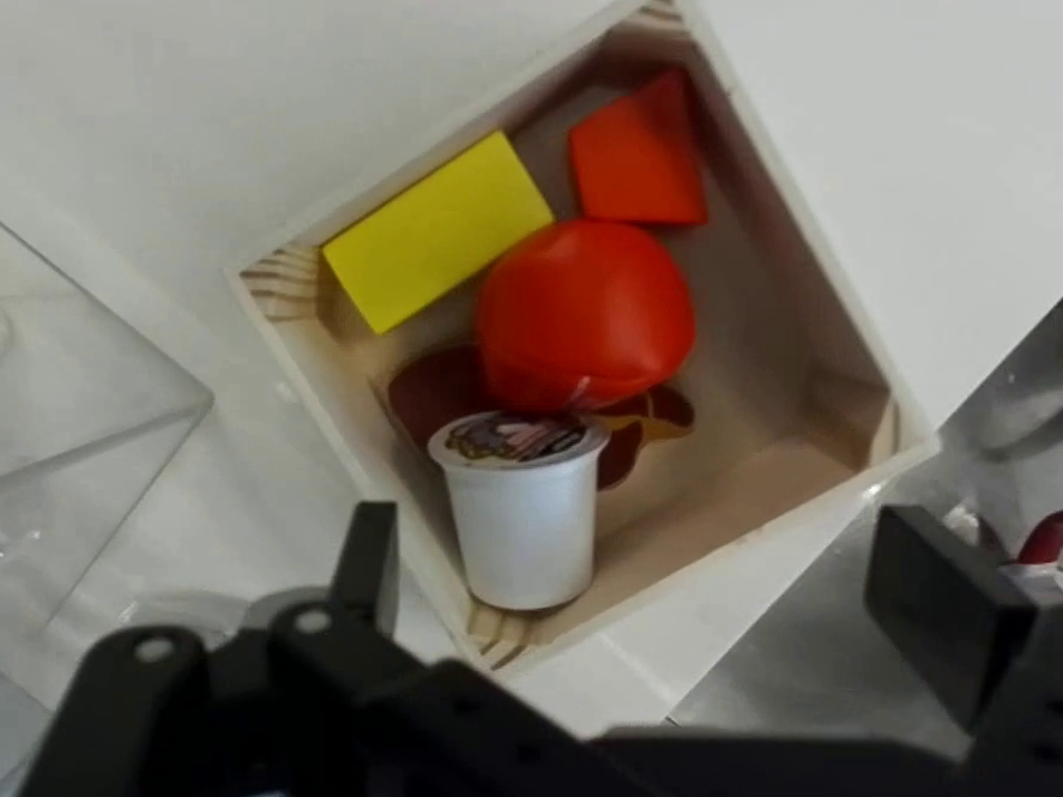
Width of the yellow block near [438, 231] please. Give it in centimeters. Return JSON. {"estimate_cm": 2.9}
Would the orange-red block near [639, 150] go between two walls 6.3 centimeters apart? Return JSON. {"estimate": true}
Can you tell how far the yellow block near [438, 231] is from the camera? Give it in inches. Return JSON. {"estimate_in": 9.5}
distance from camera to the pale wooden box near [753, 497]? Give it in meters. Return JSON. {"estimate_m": 0.244}
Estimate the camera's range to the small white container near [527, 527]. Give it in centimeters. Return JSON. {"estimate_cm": 23.0}
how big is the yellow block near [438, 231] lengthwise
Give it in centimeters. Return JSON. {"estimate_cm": 6.0}
